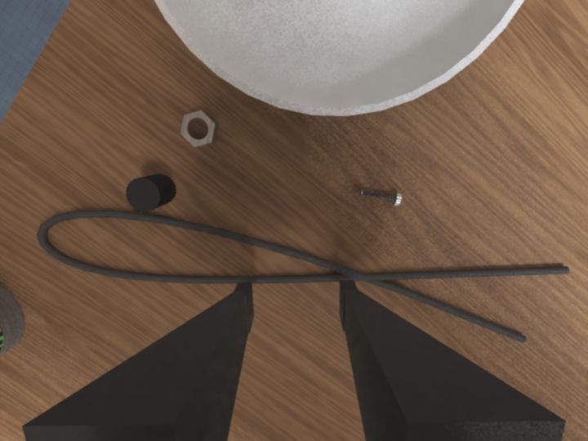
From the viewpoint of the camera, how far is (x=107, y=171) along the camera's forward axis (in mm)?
171

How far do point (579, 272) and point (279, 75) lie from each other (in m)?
0.200

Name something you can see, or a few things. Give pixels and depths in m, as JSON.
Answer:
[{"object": "nut", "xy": [189, 131], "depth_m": 0.160}, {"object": "cap", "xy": [150, 192], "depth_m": 0.152}, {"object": "bolt", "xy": [386, 197], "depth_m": 0.167}]

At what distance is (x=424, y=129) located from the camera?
0.163 m

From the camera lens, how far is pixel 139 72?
0.159 metres

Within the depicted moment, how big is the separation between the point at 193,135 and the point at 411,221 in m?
0.127

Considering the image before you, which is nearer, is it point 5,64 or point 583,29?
point 583,29

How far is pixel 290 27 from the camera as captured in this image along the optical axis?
14.9 centimetres

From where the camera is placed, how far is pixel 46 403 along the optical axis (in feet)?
0.680

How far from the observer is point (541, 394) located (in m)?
0.200

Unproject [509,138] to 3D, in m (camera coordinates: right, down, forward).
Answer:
(0.113, -0.043, 0.164)

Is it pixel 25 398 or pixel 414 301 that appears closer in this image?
pixel 414 301

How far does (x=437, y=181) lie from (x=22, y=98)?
0.223 m

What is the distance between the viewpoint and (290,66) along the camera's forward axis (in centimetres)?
14.4

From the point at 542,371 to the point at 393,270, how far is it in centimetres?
11.9

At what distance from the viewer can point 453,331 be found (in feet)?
0.626

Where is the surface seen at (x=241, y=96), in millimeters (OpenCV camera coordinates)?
(-27, -64, 161)
